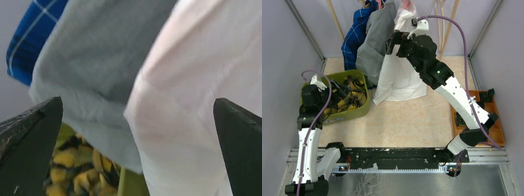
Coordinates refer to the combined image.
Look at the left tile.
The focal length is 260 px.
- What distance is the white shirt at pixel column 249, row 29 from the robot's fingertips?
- Around 12.9 centimetres
